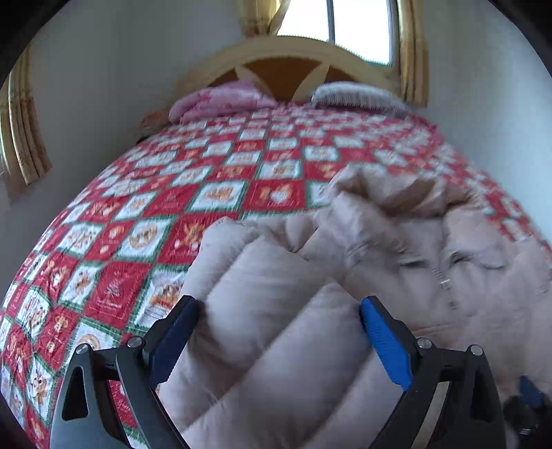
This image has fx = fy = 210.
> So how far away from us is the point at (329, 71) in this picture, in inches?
~42.5 inches
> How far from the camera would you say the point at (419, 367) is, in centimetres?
~5.3 centimetres
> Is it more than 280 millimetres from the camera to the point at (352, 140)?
yes
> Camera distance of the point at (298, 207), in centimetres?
~29.9 centimetres
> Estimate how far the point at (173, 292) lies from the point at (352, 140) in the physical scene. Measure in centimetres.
~57.6 centimetres
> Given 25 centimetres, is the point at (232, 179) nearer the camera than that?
no
